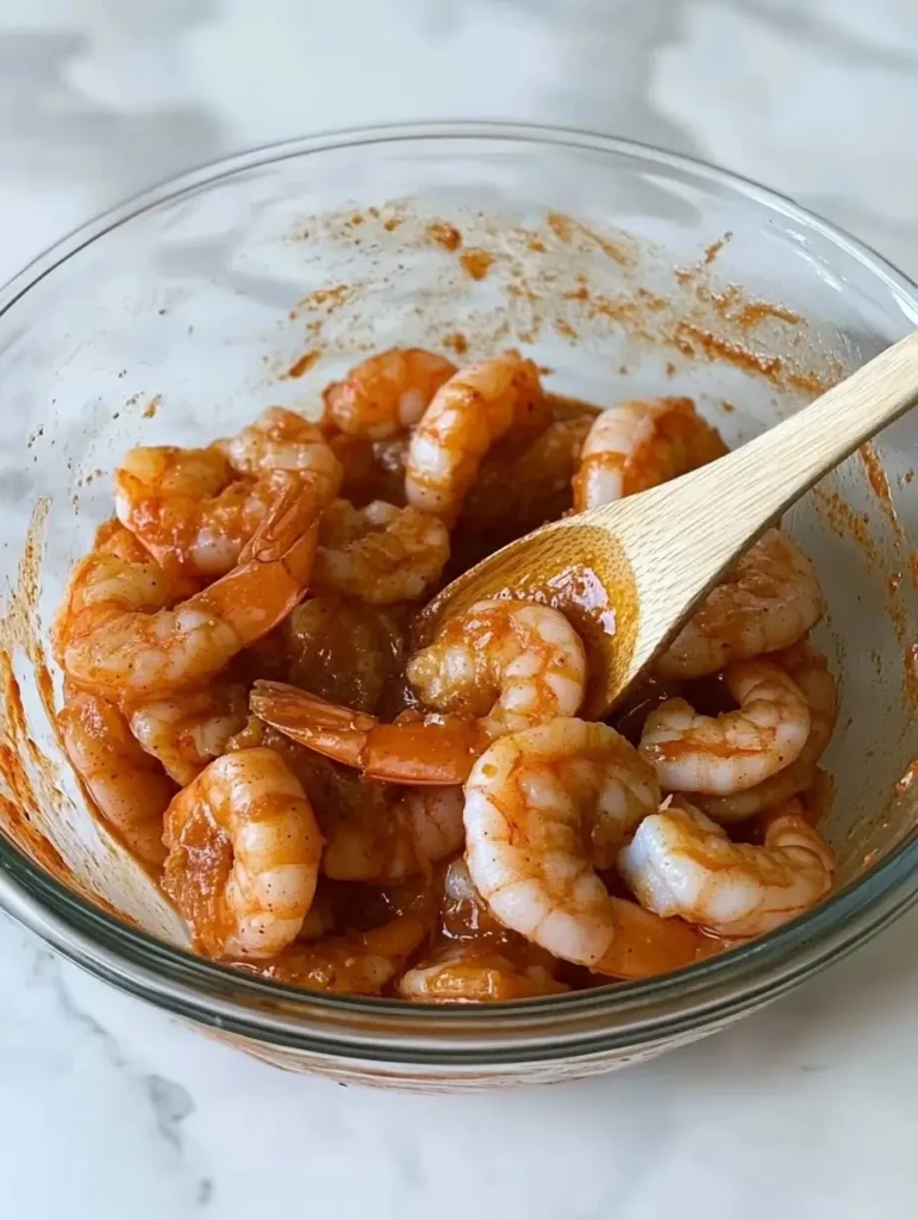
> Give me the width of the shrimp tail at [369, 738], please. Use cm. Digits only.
1
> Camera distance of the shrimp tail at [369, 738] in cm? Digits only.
43
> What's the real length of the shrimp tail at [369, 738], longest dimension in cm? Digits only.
5
